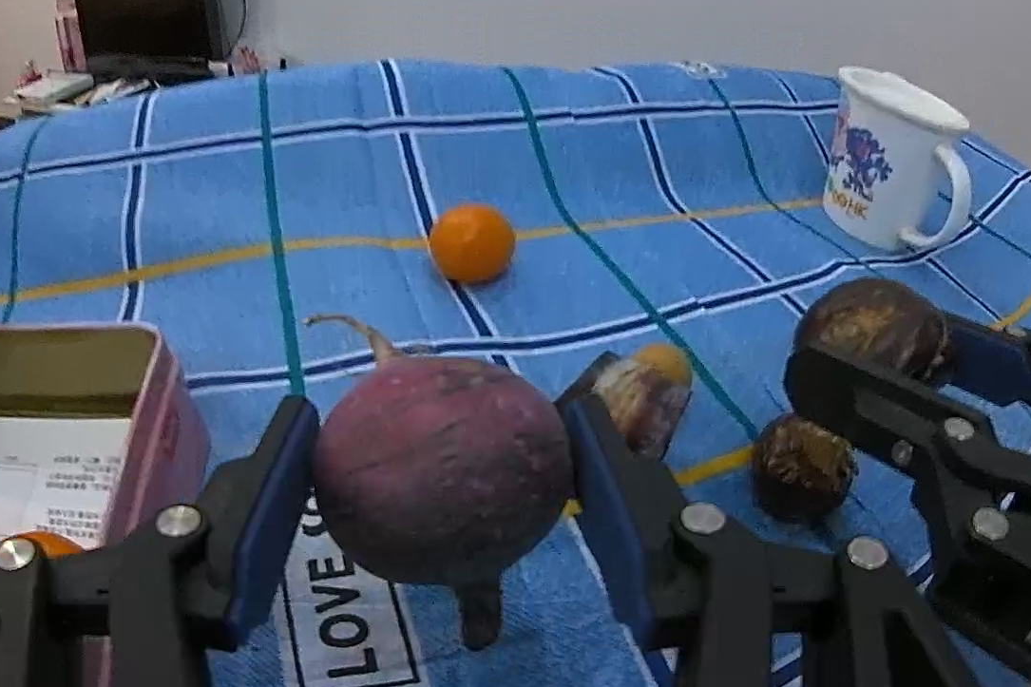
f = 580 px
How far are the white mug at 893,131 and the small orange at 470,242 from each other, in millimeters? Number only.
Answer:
261
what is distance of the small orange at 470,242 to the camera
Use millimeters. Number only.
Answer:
258
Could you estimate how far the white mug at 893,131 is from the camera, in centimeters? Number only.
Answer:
25.9
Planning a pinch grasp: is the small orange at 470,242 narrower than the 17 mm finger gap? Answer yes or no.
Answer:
no
